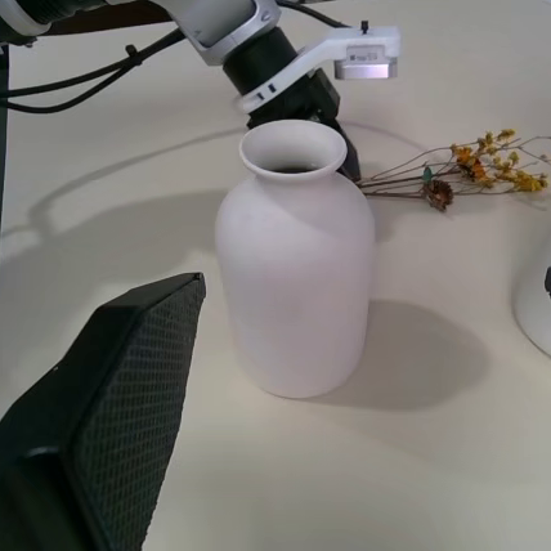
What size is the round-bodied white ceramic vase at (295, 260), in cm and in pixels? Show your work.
Physical span ~ 13.5 cm
Edges: (295, 121), (295, 397)
Span in pixels = 397 - 121 = 276 px
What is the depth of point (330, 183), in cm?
20.8
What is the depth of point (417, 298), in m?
0.321
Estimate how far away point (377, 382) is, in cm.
27.6
